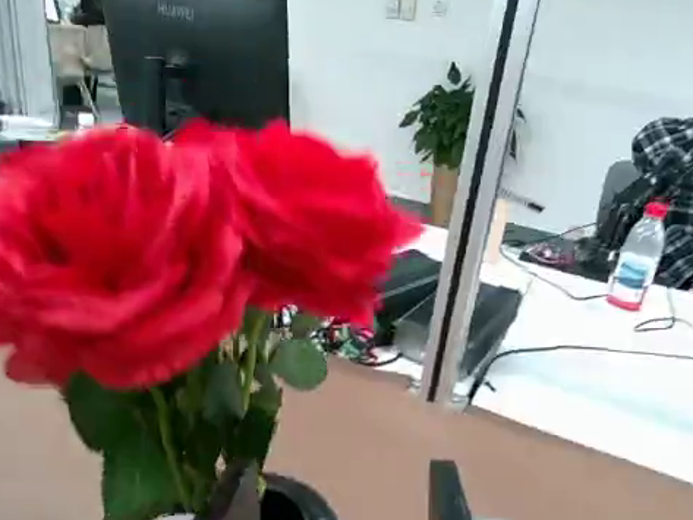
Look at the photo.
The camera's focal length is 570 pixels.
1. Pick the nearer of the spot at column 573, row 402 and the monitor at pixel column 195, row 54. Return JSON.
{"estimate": "spot at column 573, row 402"}
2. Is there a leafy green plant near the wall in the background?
Yes, a leafy green plant is visible near the wall in the background.
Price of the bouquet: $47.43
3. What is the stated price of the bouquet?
$47.43
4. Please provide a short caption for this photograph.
Flowers in an office
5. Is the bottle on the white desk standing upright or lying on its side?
Standing upright
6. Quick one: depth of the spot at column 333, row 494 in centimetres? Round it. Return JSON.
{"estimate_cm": 56}
